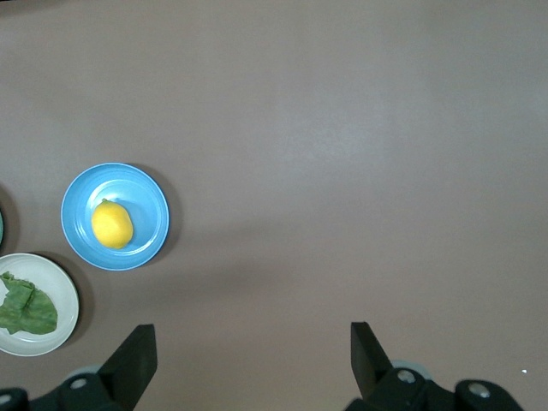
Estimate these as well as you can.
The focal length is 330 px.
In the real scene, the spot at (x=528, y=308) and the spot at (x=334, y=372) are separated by 39.4 cm, point to point.
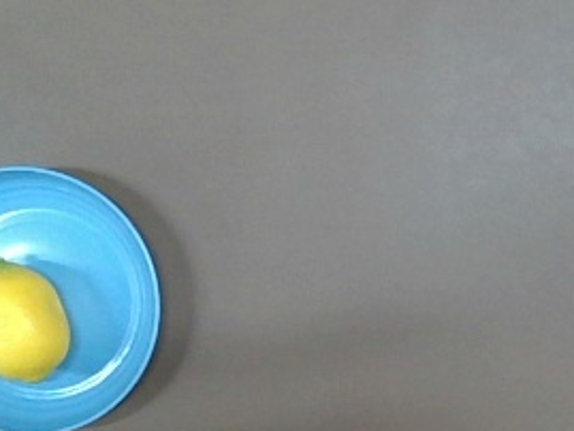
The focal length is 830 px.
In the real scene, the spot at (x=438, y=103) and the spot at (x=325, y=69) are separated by 8.7 cm, point to point.
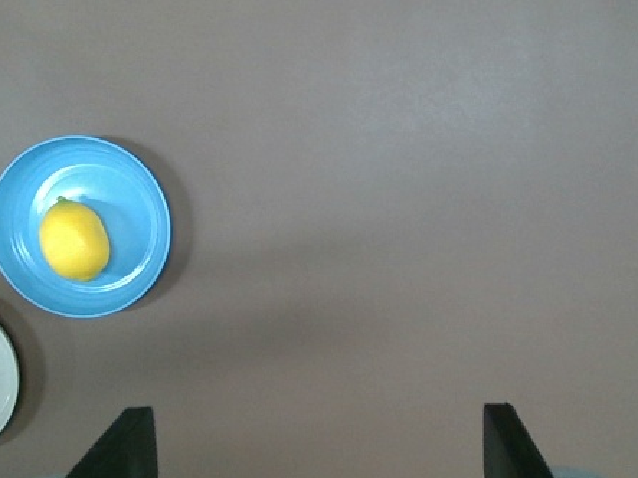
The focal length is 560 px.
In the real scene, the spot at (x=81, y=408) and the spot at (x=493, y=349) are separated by 47.9 cm, point to point.
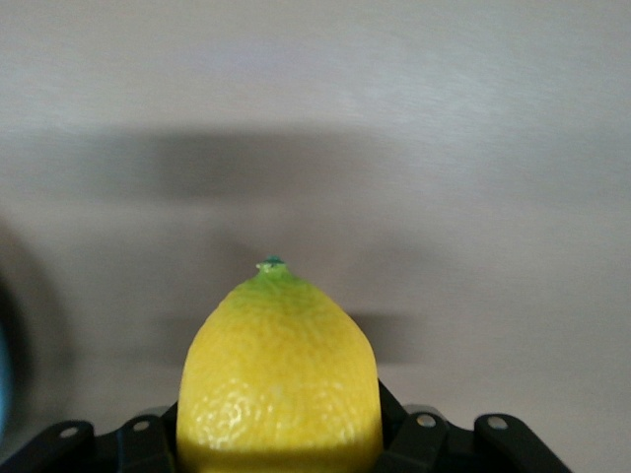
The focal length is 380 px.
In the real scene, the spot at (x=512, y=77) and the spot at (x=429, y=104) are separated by 3.6 cm, point to point.
